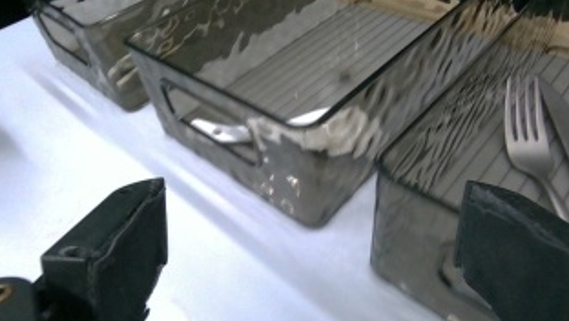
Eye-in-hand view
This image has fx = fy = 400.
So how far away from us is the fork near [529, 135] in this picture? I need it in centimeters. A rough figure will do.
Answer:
25 centimeters
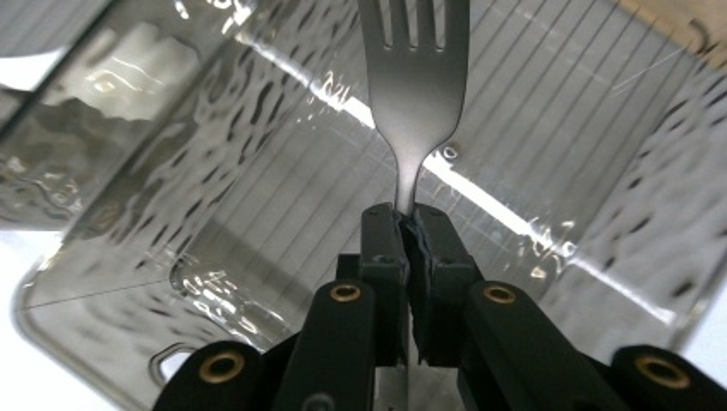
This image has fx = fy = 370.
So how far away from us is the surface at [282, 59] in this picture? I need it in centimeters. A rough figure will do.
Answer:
14 centimeters
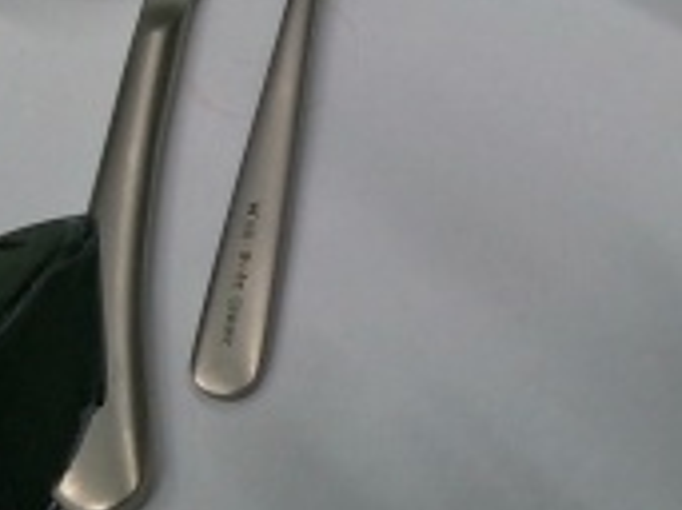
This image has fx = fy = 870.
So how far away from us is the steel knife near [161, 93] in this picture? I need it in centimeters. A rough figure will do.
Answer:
19 centimeters
